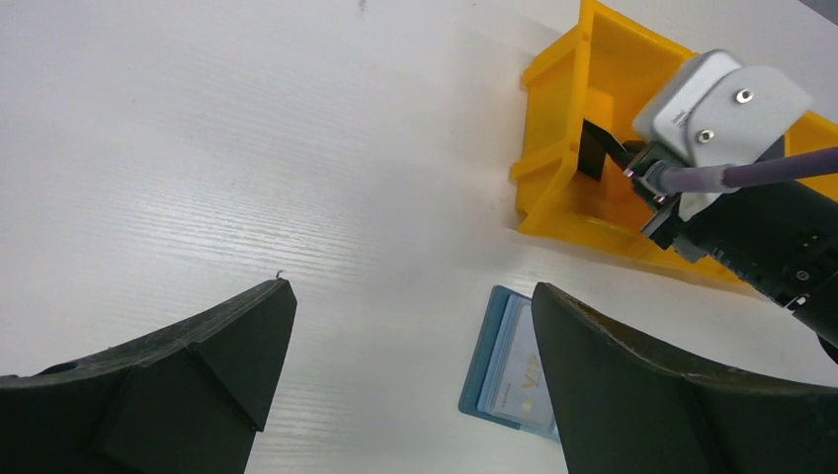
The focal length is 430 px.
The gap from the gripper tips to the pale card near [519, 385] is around 222 mm.
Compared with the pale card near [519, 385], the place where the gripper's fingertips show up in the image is higher.
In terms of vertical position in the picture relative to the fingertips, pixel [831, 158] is further up.
